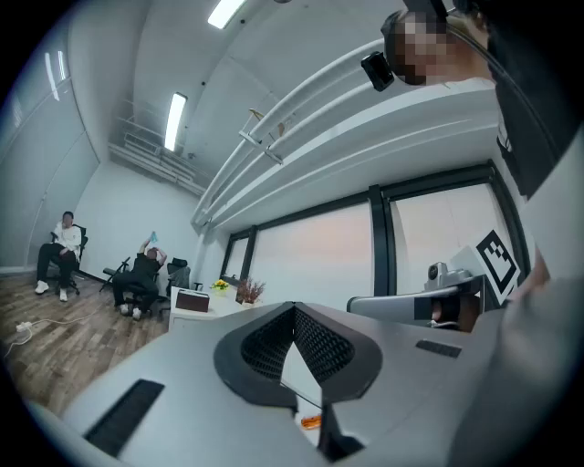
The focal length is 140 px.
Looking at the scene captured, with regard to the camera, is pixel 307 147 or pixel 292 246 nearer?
pixel 307 147

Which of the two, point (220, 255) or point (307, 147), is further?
point (220, 255)

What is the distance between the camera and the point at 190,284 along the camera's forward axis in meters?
2.49

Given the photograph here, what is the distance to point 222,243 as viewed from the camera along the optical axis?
8.512ft

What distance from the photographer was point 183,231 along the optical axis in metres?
2.93

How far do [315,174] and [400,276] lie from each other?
0.96 meters

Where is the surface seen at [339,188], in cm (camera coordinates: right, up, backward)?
(38.4, 37.9, -106.8)

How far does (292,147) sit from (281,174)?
1.245 ft

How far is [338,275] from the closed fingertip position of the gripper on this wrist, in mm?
1001

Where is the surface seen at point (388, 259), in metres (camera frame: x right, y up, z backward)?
(0.591, -0.156, -0.752)

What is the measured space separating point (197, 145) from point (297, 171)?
2.66m

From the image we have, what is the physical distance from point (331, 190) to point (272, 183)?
68.9 centimetres

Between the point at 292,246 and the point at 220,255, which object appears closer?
the point at 292,246

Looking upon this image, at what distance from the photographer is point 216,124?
1887mm

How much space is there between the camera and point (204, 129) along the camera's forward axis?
1953 millimetres

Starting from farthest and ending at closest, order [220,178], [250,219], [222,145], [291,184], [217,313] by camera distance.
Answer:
[222,145] > [250,219] > [220,178] > [291,184] > [217,313]

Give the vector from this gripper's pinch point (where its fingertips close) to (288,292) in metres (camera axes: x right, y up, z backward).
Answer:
(-0.050, -0.520, -1.191)

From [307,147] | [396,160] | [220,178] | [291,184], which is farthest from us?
[220,178]

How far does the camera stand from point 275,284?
1471 millimetres

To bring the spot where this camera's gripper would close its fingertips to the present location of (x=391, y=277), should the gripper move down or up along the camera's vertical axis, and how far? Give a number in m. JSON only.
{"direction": "down", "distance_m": 0.210}

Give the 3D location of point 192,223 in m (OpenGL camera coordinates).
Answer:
(-2.622, 0.297, -3.113)

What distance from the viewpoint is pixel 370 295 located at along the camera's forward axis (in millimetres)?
789

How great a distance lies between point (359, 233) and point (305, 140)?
2.653 ft

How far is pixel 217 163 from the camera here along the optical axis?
277.9cm

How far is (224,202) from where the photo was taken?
192.4 cm

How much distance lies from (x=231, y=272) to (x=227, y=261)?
0.33 meters

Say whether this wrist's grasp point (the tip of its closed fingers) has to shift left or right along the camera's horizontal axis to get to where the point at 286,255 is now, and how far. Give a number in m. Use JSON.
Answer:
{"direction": "left", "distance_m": 0.074}
